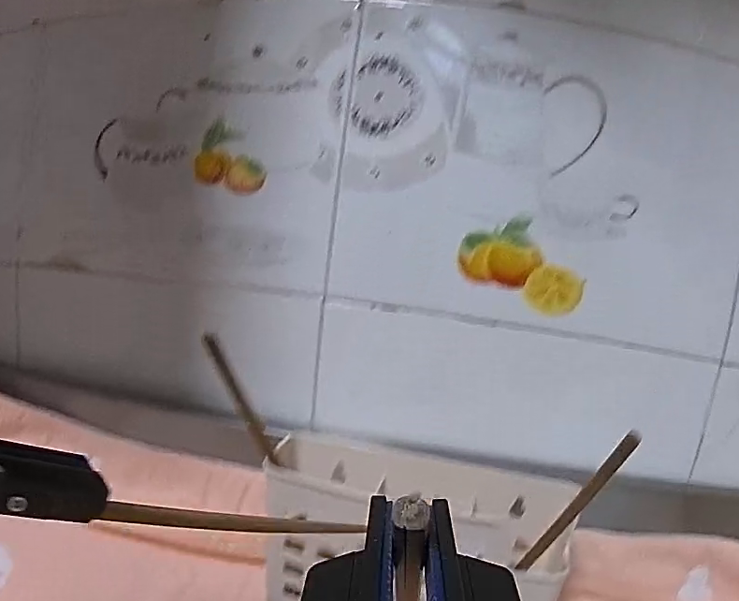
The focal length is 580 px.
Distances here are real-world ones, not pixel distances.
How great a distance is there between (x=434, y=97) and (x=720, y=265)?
0.853ft

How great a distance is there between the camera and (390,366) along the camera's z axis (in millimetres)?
456

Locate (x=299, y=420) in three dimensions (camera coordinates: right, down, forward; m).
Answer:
(-0.059, 0.100, 0.475)

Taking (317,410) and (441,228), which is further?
(317,410)

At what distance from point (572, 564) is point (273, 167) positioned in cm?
40.2

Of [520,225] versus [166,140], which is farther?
[166,140]

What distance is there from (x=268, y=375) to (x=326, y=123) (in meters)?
0.211

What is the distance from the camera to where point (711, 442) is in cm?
41.5

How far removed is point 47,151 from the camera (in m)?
0.484

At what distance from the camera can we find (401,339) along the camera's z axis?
0.451m

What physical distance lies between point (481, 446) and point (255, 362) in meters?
0.199

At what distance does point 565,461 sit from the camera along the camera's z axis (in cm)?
44.0

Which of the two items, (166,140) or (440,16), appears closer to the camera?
(440,16)

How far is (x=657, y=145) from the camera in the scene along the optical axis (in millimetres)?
395

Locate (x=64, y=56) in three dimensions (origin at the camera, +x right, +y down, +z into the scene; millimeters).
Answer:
(-295, -244, 468)

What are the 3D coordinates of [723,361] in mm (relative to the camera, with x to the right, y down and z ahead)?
(288, 43, 405)

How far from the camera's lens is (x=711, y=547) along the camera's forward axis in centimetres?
39.0

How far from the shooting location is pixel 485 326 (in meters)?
0.438

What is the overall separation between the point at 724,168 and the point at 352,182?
29.6cm

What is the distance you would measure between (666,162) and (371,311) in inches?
10.28

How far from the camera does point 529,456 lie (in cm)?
44.4
